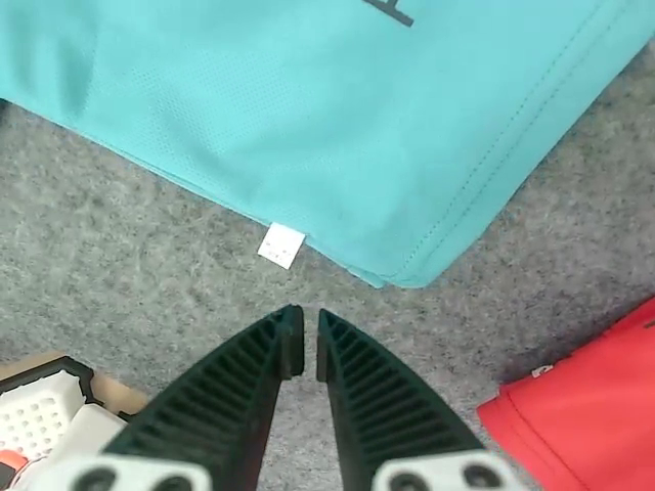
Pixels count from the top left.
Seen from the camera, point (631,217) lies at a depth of 18.4 cm.
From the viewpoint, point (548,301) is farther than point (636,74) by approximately 4.7 cm.
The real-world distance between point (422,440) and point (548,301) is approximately 14.5 cm.
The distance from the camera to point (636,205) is 18.2 cm.
